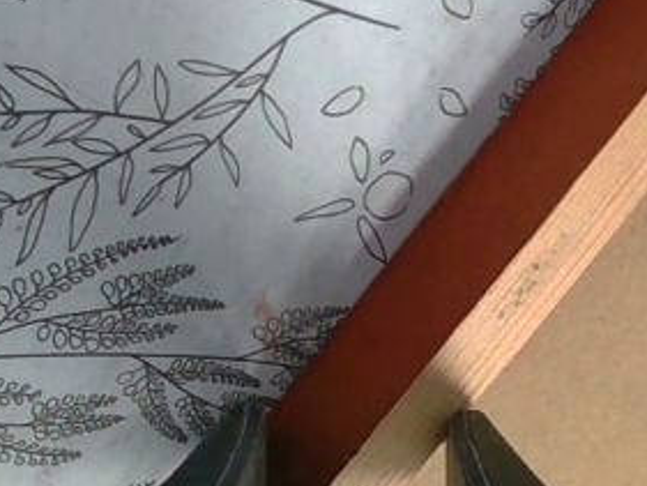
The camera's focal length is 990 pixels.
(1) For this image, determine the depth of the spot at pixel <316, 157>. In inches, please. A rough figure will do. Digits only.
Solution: 5
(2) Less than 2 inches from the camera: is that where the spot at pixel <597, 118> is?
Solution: No
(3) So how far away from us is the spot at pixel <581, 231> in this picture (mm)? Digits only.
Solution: 140
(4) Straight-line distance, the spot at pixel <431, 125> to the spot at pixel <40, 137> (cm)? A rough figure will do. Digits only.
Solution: 5
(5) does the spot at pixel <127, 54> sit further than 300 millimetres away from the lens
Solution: No
